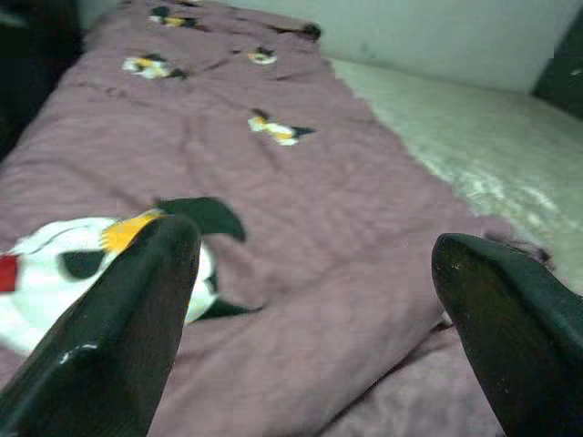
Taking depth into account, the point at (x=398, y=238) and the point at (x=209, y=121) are 15.6 in apart.
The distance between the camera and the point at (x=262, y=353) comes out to 9.2 in.
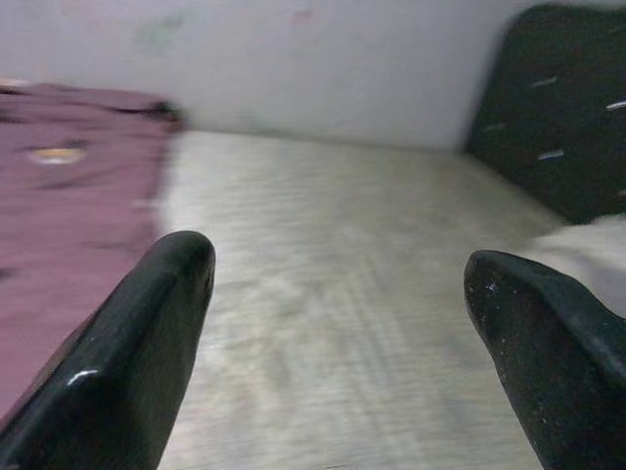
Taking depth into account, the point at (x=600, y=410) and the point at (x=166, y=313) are 2.8 in apart.
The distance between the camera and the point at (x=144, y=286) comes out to 2.8 in.
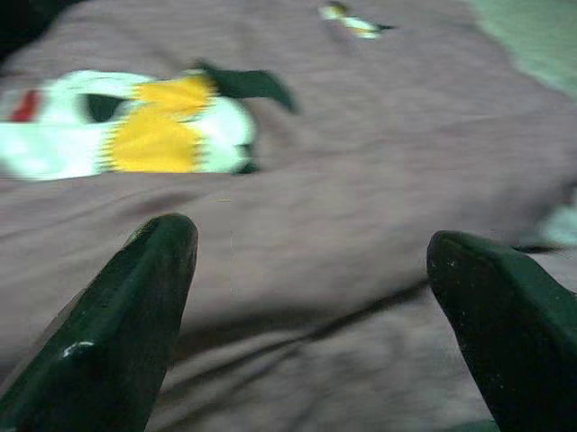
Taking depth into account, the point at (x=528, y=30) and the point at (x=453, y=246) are 40.7 in apart.
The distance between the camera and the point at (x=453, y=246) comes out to 3.5 in.
